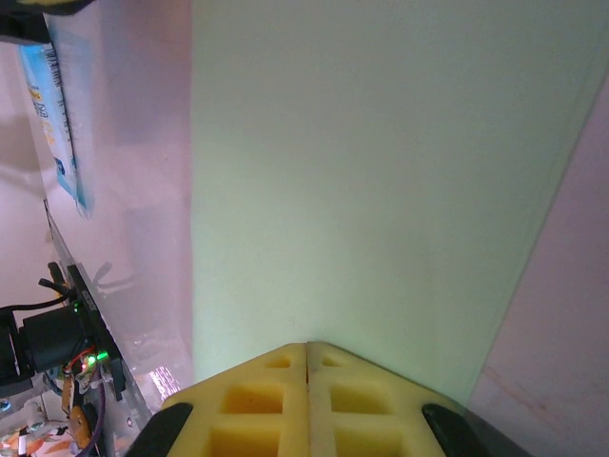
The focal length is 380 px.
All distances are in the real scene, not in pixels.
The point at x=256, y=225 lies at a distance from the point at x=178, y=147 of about 5.3 centimetres.
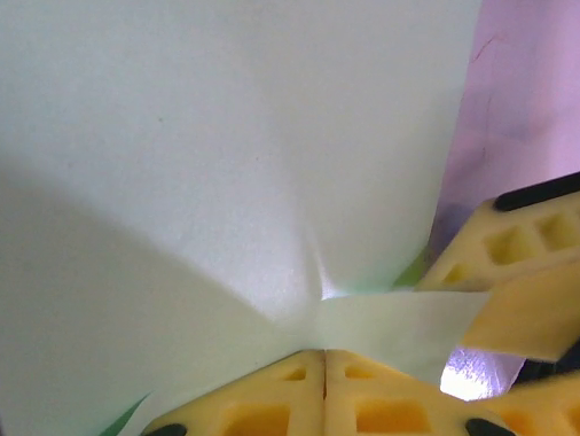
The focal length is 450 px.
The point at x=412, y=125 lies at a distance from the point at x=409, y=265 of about 4.0 centimetres.
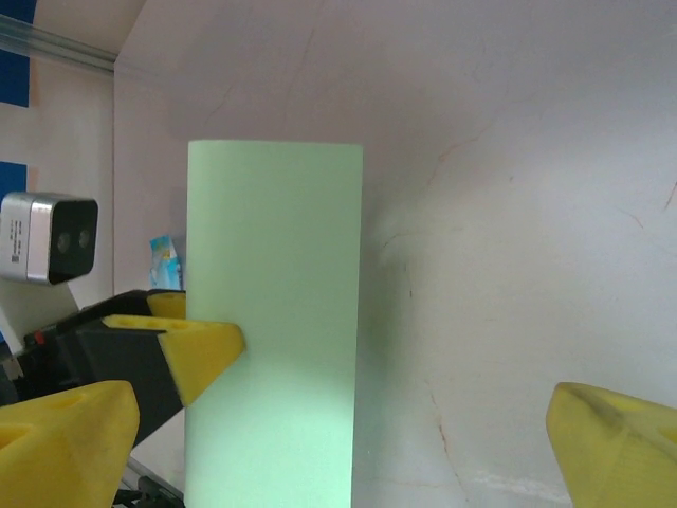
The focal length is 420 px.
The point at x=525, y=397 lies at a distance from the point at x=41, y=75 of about 95.3 centimetres.
